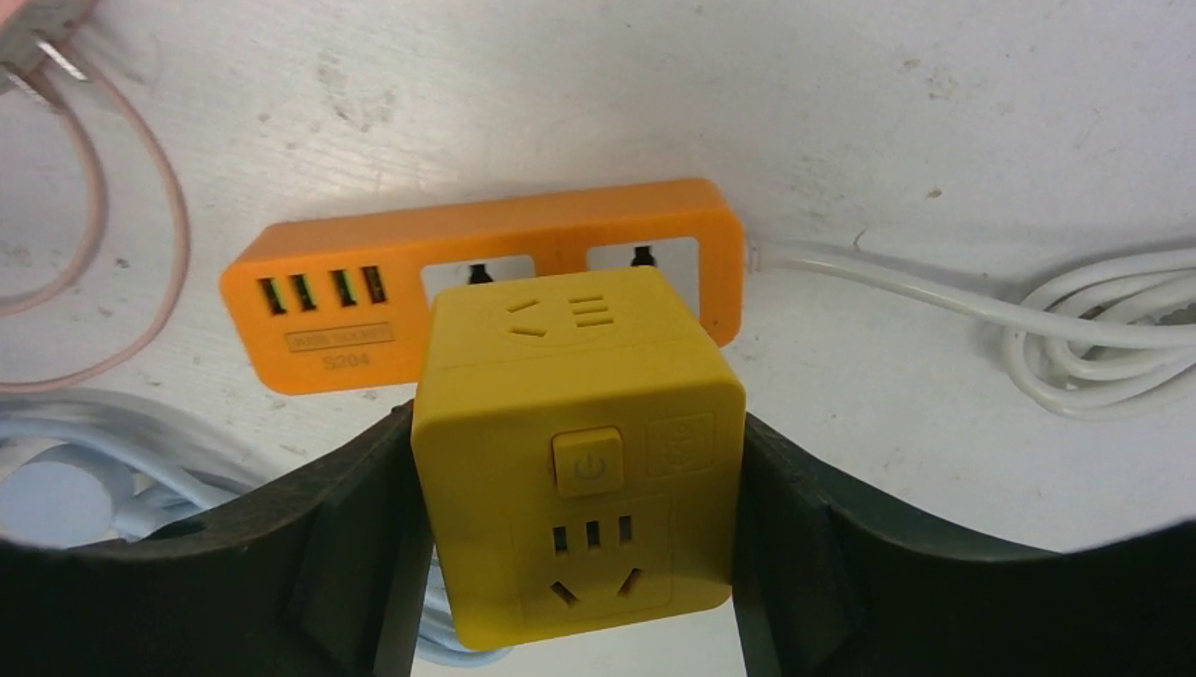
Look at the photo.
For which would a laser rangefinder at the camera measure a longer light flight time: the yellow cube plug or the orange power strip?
The orange power strip
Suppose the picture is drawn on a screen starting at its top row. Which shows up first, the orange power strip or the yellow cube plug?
The orange power strip
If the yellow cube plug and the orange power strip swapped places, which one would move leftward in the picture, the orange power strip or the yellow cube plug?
The yellow cube plug
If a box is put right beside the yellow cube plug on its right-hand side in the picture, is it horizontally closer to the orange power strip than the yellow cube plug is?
No
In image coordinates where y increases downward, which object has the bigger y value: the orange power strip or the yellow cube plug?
The yellow cube plug
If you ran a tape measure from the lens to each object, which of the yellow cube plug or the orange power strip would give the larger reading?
The orange power strip
